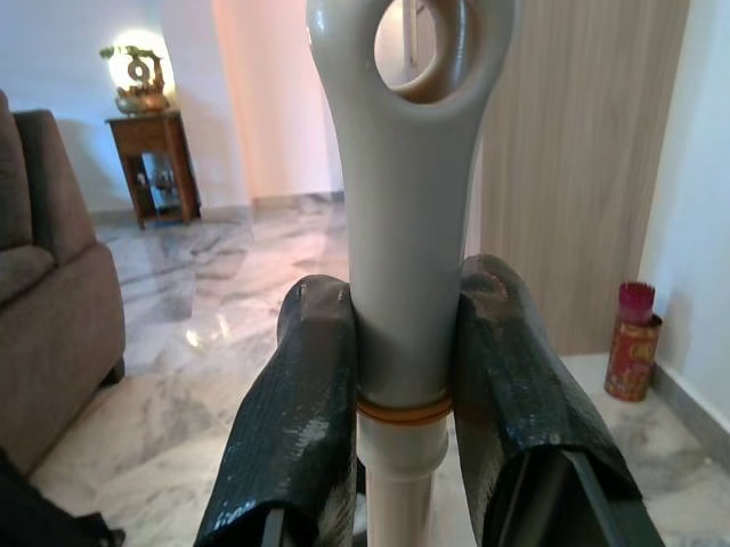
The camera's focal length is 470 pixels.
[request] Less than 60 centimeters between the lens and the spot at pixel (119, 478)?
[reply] nope
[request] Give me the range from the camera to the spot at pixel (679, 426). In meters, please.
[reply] 1.070 meters
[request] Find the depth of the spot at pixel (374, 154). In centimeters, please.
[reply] 6.6 centimeters
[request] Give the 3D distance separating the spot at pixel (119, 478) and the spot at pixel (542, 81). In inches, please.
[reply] 51.6 inches
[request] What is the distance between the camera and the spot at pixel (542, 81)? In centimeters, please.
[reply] 103.4 centimeters
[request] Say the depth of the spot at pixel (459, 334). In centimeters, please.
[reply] 8.4 centimeters
